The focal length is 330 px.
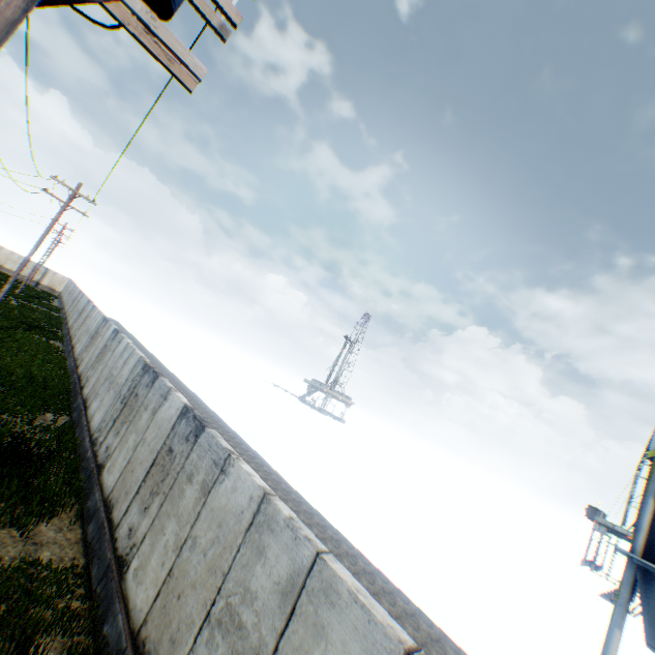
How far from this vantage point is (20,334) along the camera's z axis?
67.8 ft

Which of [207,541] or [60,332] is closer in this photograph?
[207,541]

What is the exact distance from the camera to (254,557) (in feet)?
13.7

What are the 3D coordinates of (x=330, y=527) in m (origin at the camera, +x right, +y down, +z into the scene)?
(0.16, 9.41, 15.55)

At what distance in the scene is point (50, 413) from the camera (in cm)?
1296

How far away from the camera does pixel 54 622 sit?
5352mm

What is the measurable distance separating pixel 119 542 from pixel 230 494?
3454mm

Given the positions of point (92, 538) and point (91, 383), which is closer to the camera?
point (92, 538)

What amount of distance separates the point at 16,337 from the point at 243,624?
24296mm

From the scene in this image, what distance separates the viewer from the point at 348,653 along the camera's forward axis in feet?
9.83

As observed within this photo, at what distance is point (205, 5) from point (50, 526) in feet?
33.2

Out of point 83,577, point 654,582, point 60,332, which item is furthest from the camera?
point 60,332

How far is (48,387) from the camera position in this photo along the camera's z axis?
1484 centimetres

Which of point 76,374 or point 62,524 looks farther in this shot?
point 76,374

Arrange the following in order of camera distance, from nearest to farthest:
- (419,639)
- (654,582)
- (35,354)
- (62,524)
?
(62,524) → (419,639) → (654,582) → (35,354)

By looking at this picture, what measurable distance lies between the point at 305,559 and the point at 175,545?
2885 mm

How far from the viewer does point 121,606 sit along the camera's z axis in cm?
545

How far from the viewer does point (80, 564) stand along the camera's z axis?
690 cm

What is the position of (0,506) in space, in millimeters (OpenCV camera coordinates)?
(-7280, 3997, 7364)

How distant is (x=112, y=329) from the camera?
52.8 ft

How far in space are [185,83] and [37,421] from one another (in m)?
13.8

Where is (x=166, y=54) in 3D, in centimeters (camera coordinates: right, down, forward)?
(-147, -248, 302)

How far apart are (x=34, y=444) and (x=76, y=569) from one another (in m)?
5.59
